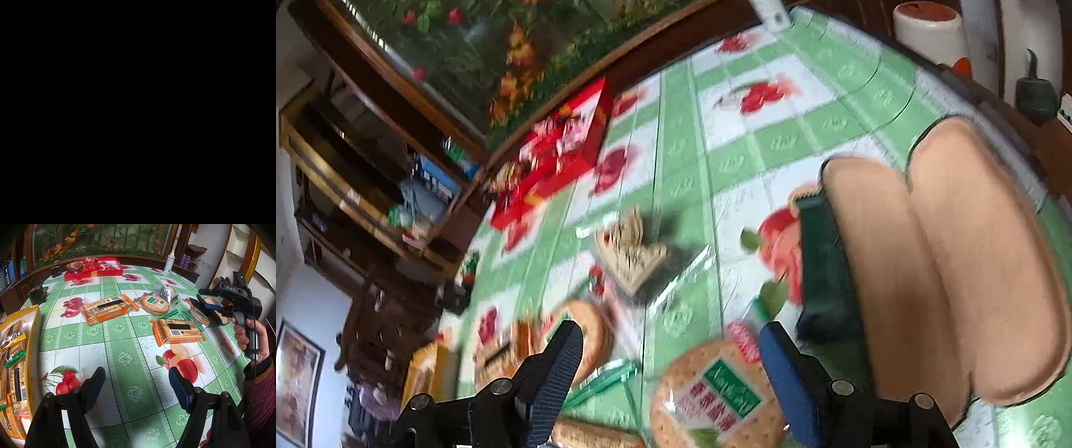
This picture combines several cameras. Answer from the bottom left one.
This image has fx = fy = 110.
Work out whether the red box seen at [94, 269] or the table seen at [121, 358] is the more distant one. The red box.
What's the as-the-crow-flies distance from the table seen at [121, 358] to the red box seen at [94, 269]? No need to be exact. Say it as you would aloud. Thirty-nine centimetres.
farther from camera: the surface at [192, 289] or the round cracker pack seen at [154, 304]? The surface at [192, 289].
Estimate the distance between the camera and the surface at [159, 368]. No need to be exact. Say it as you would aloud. Seventeen centimetres.
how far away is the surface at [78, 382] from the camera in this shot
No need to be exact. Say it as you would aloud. Thirteen centimetres.
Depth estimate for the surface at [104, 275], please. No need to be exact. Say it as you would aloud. Thirty-eight centimetres.
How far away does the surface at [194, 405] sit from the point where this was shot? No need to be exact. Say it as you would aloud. Six centimetres.
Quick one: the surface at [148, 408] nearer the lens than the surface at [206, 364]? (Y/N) Y.
